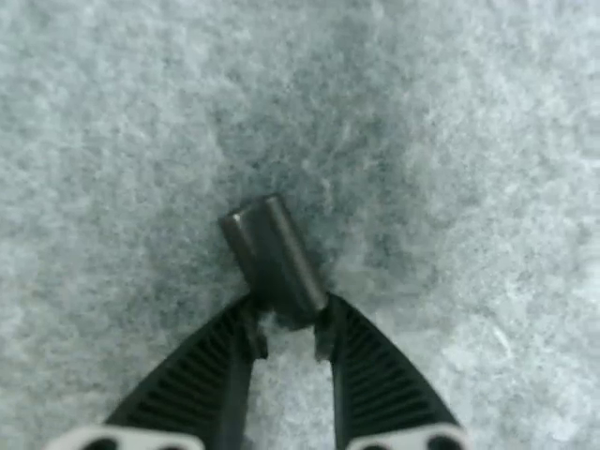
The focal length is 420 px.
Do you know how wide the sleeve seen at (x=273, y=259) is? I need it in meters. The sleeve seen at (x=273, y=259) measures 0.020 m across.
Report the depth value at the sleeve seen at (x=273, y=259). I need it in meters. The camera sees the sleeve seen at (x=273, y=259) at a depth of 0.116 m.
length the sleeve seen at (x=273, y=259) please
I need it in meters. The object referred to as the sleeve seen at (x=273, y=259) is roughly 0.038 m long.
